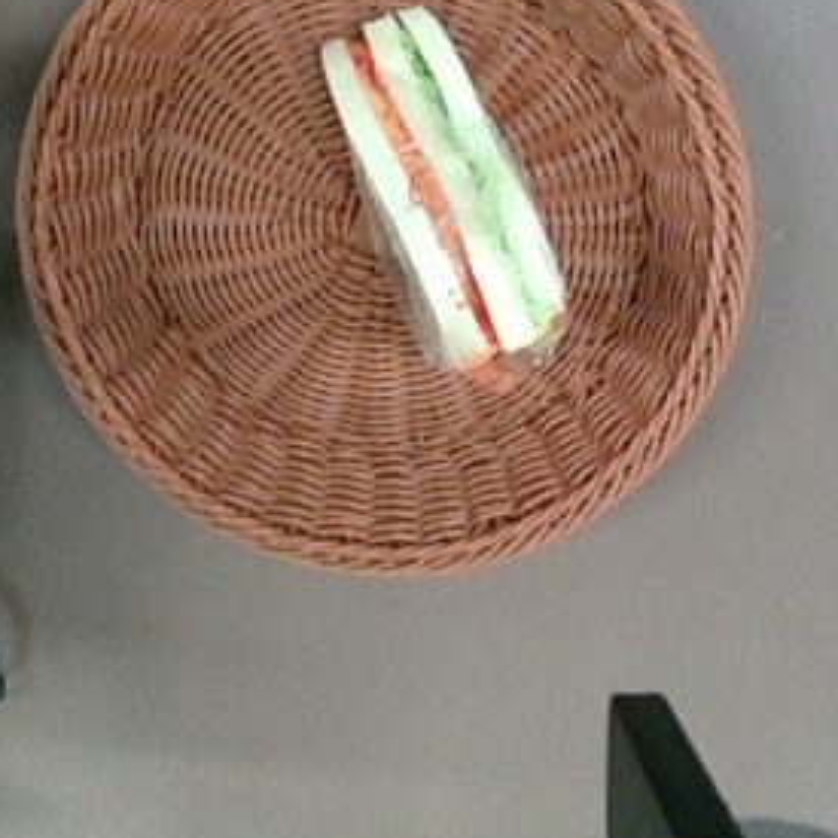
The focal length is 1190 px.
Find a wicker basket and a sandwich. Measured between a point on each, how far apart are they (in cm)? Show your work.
Wicker basket: at (147, 330), depth ≈ 52.3 cm
Sandwich: at (443, 187), depth ≈ 42.0 cm
Difference across the image ≈ 14.0 cm
Depth difference = 52.3 − 42.0 = 10.3 cm
Distance = √(difference across the image² + depth difference²) = √(14.0² + 10.3²) = 17.4 cm
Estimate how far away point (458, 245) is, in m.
0.412
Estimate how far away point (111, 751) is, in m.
0.627
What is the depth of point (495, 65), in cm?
47.6
